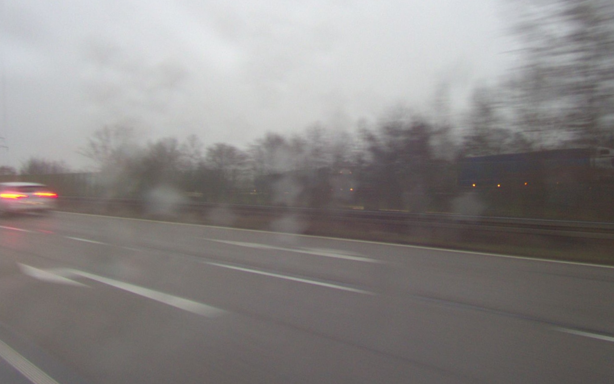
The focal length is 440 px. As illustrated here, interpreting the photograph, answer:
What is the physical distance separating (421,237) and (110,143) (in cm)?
5385

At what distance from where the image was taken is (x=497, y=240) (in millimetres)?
9857

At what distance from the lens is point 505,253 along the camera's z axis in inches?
348

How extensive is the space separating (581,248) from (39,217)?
17646mm

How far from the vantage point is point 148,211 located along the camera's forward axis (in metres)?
20.0

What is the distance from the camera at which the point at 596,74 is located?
39.6 ft

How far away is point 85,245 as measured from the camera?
1043 centimetres

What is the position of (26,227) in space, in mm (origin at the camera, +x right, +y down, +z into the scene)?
(-9507, 1162, 15289)

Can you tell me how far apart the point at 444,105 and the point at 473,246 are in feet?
61.0

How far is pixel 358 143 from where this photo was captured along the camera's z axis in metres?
46.4

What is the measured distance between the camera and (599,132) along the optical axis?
12932 millimetres

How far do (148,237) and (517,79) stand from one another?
21082 millimetres

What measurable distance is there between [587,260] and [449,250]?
2370 millimetres

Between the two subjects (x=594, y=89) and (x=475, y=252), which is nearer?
(x=475, y=252)

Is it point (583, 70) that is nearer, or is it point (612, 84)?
point (583, 70)

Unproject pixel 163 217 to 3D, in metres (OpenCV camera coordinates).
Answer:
(-5.77, 0.99, 18.12)

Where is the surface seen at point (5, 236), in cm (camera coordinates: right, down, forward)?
(-865, 123, 1296)

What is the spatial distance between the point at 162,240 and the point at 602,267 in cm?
942

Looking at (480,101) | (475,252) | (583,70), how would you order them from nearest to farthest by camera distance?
(475,252) → (583,70) → (480,101)

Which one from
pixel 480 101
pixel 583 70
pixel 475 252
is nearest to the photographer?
pixel 475 252

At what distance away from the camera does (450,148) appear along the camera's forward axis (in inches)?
1026

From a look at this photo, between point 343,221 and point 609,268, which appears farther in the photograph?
point 343,221

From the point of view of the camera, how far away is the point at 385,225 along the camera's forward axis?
11095 mm
